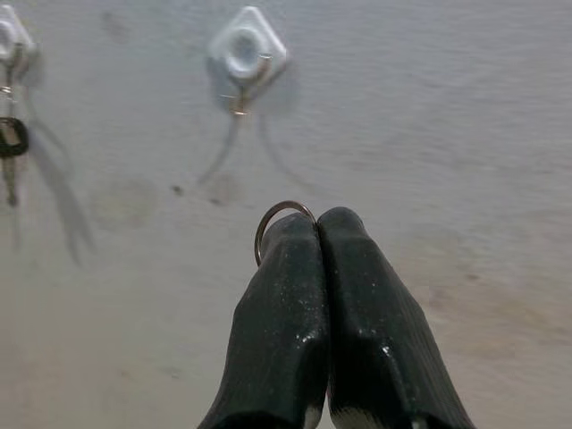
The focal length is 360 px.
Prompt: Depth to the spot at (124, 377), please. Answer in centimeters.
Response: roughly 40.4 cm

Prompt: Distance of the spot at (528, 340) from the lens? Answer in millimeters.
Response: roughly 229 mm

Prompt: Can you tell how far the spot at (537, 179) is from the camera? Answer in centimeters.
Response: roughly 20.1 cm

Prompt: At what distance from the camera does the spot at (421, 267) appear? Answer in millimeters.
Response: roughly 241 mm

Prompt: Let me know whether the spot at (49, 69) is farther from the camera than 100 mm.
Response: yes

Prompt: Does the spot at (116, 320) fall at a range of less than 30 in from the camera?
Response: yes

